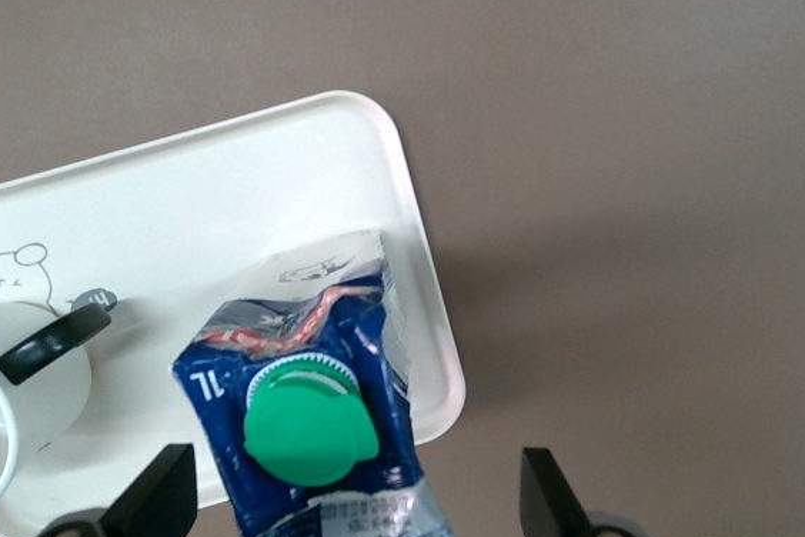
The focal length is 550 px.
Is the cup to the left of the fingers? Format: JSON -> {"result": true}
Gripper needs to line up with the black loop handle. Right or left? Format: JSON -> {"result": "left"}
